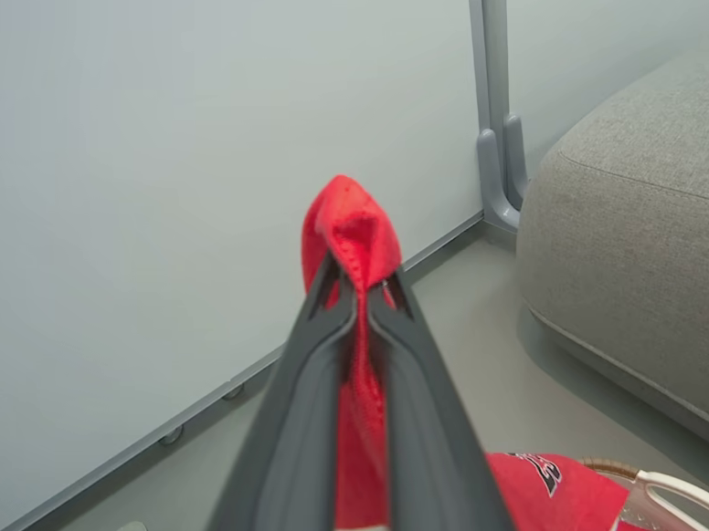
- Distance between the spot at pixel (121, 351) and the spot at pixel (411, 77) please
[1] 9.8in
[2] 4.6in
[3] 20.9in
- 3
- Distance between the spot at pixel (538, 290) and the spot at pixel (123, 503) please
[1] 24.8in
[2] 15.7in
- 1
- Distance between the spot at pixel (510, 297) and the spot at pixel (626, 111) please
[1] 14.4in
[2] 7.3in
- 1
